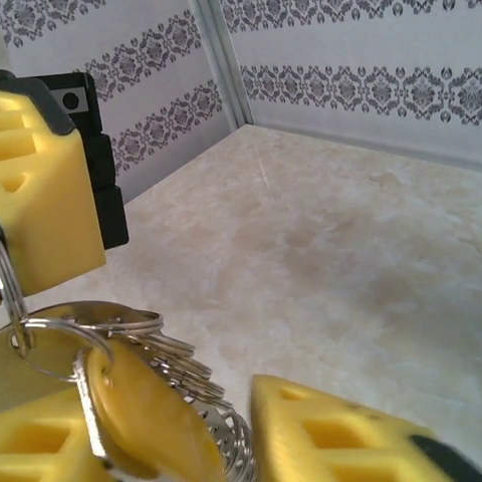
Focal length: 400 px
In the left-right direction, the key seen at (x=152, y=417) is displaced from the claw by 0.7 cm to the left.
